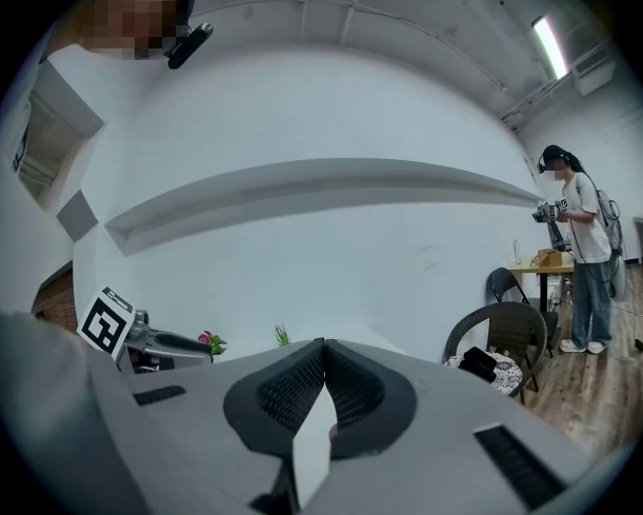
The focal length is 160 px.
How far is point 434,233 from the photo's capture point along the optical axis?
2.624ft

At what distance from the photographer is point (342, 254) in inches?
27.87

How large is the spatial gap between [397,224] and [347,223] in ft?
0.89

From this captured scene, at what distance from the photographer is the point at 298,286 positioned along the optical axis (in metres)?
0.67

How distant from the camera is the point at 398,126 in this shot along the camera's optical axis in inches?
26.66

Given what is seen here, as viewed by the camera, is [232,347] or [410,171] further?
[410,171]

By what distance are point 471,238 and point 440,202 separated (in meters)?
0.37

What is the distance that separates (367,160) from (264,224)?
0.53 metres

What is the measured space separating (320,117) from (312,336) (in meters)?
1.01

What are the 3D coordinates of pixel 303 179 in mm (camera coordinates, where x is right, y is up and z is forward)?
(-83, 360, 692)

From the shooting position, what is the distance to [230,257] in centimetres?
63.7

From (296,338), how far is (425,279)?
0.72 meters

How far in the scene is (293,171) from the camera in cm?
61.5

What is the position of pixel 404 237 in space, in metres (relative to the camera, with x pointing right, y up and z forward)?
(0.429, 0.104, 0.764)

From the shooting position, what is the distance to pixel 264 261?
65.6 cm

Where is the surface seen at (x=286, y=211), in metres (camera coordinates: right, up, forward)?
(-0.156, 0.207, 0.690)

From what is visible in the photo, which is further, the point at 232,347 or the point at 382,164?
the point at 382,164

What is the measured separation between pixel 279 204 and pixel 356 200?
1.201 ft

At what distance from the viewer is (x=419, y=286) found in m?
0.75

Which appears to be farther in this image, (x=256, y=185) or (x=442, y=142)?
(x=442, y=142)

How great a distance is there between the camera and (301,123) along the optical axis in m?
0.59
